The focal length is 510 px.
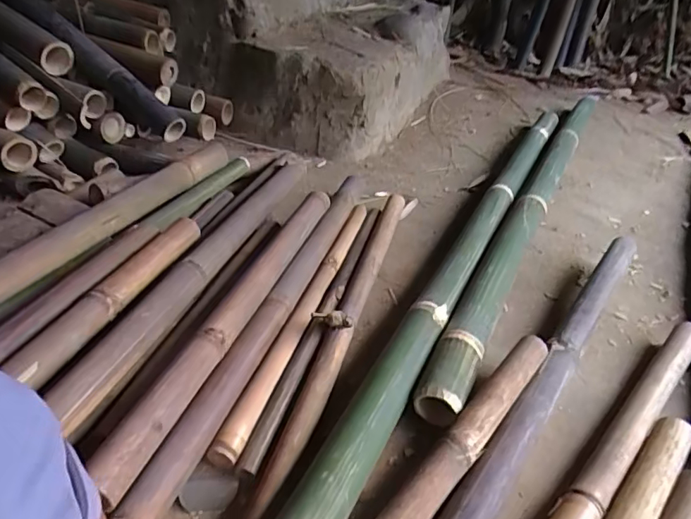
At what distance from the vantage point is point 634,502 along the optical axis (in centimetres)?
57.1

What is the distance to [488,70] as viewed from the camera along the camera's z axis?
170.3cm

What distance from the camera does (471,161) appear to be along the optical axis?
4.274 feet

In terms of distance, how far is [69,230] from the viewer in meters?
0.84

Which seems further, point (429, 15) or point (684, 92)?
point (684, 92)

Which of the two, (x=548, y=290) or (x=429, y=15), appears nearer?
(x=548, y=290)

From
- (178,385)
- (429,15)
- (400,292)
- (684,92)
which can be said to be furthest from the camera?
(684,92)

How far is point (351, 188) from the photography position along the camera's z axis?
1.09 m

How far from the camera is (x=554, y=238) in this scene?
3.525ft

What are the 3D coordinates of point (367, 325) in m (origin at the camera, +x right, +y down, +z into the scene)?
(0.036, 0.106, 0.825)

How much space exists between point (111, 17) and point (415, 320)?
113.7 centimetres

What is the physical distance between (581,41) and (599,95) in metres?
0.23

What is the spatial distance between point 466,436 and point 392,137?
907 millimetres

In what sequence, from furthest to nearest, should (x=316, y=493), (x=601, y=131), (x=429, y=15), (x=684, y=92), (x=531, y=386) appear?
(x=684, y=92) > (x=601, y=131) > (x=429, y=15) > (x=531, y=386) > (x=316, y=493)

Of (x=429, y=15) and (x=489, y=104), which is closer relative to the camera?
(x=429, y=15)

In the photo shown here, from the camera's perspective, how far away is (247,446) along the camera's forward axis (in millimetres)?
624

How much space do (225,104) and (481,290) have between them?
0.90m

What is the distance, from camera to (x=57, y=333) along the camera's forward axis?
683 mm

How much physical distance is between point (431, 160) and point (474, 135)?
174mm

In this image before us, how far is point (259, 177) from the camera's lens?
1071 millimetres

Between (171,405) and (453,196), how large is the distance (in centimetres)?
81.1

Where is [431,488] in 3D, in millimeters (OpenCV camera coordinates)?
(94, 249, 555)

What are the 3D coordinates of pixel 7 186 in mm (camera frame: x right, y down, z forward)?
(-679, -146, 1025)
